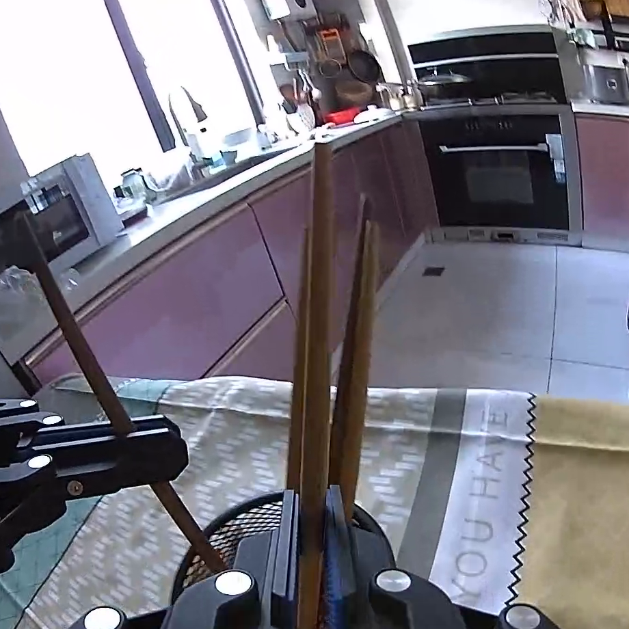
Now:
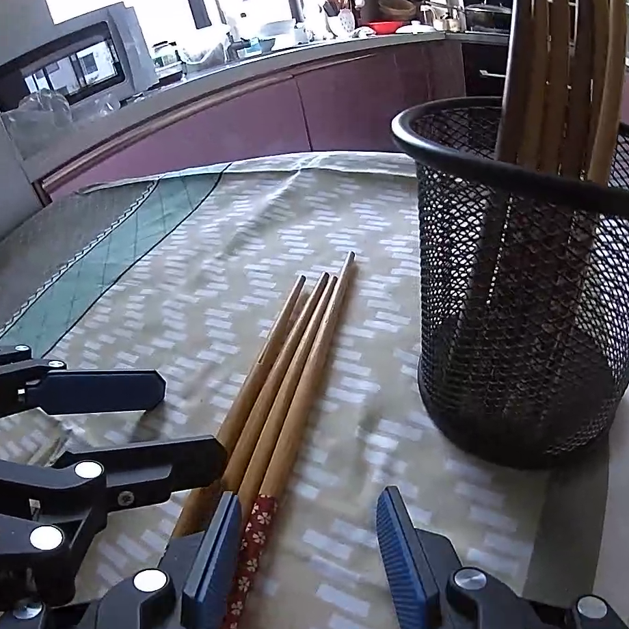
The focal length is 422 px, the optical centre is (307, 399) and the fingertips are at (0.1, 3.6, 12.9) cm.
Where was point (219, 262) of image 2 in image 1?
[152, 519]
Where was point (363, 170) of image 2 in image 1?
[262, 412]
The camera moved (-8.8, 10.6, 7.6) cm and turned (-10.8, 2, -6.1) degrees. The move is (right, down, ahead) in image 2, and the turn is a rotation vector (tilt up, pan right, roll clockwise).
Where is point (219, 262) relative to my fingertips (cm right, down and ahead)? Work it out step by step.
Match in image 1: (152, 519)
Lens distortion: too large to triangulate
Estimated depth ~ 24.4 cm
Right of the camera ~ -5.4 cm
Down from the camera ~ -8.4 cm
Offset = (right, down, depth) - fingertips = (-5.4, -8.4, 24.4) - (0.1, 3.6, 12.9) = (-5.5, -12.0, 11.5) cm
Between the fingers? no
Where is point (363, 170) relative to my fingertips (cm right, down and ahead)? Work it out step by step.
Match in image 1: (262, 412)
Lens distortion: too large to triangulate
Estimated depth ~ 27.4 cm
Right of the camera ~ 4.1 cm
Down from the camera ~ -16.8 cm
Offset = (right, down, depth) - fingertips = (4.1, -16.8, 27.4) - (0.1, 3.6, 12.9) = (4.0, -20.4, 14.5) cm
Between the fingers? no
